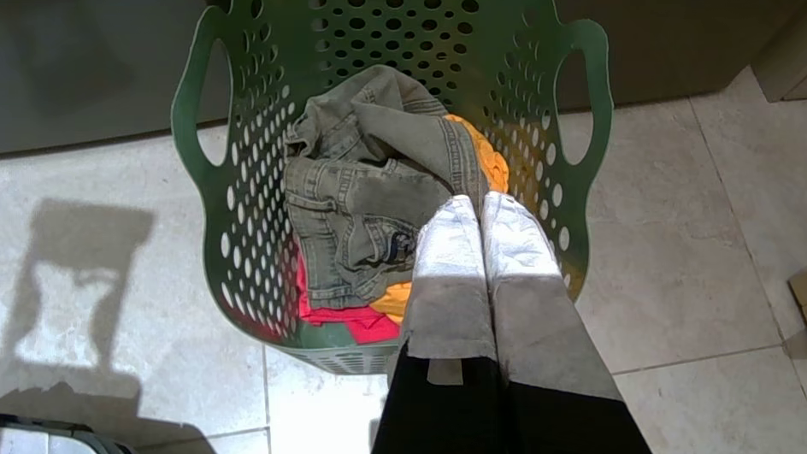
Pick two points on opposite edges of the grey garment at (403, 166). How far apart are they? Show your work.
Real size ≈ 21.1 cm
Opposite edges: (292, 225), (467, 133)
Size in the image = √((467 − 292)² + (225 − 133)²) = 198 px
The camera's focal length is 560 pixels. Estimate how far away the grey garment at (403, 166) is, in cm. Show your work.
Depth = focal length × real size ÷ size in the image = 560 × 21.1 ÷ 198 = 59.7 cm
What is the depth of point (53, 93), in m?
0.634
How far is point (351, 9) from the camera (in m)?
0.566
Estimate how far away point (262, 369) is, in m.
0.646
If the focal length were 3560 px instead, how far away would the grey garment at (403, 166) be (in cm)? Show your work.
Depth = focal length × real size ÷ size in the image = 3560 × 21.1 ÷ 198 = 379.4 cm
